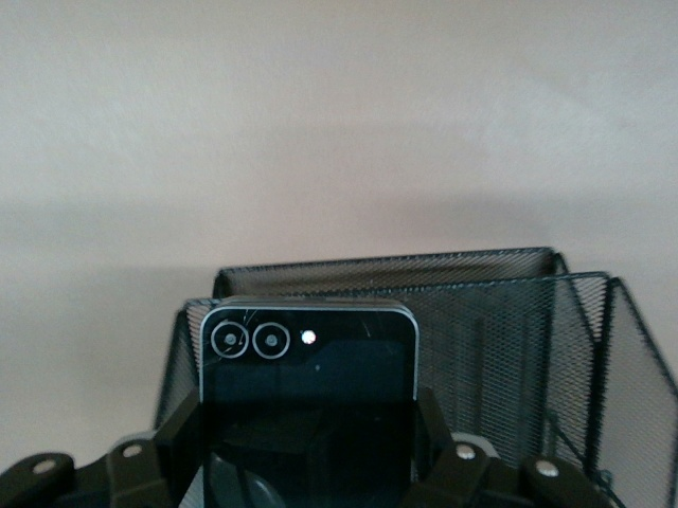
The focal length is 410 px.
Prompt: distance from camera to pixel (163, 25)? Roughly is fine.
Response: 25 cm.

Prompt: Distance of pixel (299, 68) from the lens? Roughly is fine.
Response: 26 cm.

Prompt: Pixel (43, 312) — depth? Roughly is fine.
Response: 29 cm.

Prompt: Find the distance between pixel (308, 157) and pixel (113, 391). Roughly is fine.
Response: 23 cm.

